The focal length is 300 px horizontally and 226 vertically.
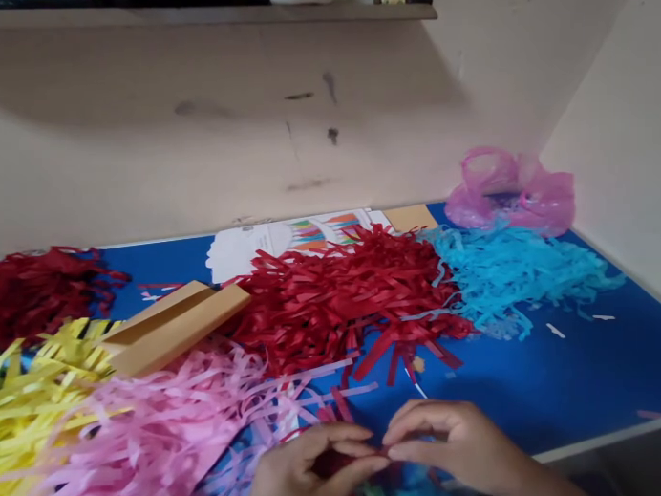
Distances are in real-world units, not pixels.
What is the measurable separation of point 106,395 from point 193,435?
0.117 meters

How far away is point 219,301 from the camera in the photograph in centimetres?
42.2

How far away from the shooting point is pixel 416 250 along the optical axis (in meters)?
0.522

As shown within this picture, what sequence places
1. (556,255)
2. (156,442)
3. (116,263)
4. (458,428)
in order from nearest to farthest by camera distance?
(458,428) < (156,442) < (556,255) < (116,263)

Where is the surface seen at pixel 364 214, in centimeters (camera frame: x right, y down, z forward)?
(7.6, -9.6, 65.5)

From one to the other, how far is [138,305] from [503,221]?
632 mm

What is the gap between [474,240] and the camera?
539mm

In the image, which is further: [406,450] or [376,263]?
[376,263]

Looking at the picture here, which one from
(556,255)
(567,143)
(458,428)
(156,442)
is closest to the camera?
(458,428)

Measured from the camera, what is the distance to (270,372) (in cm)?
40.2

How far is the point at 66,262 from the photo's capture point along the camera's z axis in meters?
0.600

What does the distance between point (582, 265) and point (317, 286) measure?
406mm

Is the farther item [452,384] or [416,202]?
[416,202]

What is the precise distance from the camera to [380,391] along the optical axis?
1.193ft

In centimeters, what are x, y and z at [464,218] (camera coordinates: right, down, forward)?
(27.6, -8.2, 59.2)

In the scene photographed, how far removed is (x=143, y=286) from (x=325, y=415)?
420 millimetres

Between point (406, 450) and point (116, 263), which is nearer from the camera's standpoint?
point (406, 450)

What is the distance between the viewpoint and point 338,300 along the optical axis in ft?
1.525

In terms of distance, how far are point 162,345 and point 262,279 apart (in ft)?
0.593

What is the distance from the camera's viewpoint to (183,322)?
1.280 ft

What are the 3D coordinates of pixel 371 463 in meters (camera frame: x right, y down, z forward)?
(0.032, 0.225, 0.219)

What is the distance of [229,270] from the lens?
0.573 meters

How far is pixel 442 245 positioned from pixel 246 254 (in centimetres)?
36.2
